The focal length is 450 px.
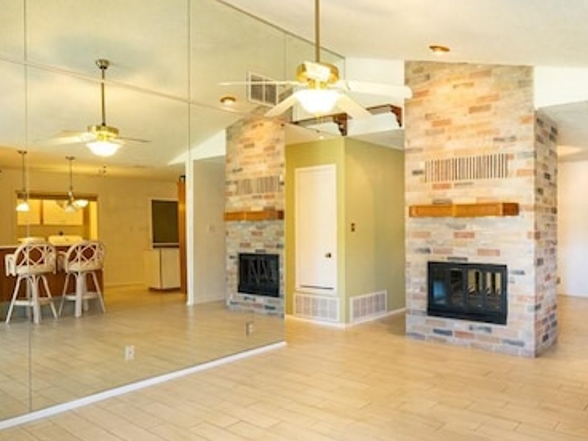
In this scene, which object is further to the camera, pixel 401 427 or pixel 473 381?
pixel 473 381

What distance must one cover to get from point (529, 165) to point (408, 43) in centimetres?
166

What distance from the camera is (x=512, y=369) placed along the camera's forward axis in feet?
12.3

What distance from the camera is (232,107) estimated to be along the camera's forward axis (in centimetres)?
467

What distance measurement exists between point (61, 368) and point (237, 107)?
269cm

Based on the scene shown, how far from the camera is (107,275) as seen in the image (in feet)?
13.6

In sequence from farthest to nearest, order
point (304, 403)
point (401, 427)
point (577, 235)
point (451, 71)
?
point (577, 235)
point (451, 71)
point (304, 403)
point (401, 427)

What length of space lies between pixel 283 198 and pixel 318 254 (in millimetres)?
1148

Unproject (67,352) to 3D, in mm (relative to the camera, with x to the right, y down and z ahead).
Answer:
(-1657, 998, 3763)

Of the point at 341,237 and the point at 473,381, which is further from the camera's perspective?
the point at 341,237

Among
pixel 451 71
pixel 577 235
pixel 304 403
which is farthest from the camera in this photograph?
pixel 577 235

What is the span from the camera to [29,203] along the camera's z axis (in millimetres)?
3636

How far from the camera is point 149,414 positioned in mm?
3351

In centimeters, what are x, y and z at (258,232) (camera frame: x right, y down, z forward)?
(-34, 13, 501)

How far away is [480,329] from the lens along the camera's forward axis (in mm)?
4416

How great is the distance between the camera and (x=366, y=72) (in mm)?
5409

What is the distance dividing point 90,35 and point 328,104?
207 centimetres

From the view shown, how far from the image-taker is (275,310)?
200 inches

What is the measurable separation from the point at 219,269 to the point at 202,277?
20 centimetres

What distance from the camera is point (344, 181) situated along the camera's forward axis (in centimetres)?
576

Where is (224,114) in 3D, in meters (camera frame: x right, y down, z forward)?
(-0.64, -1.04, 4.64)

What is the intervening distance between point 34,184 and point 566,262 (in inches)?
310

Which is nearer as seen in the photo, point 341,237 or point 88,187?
point 88,187
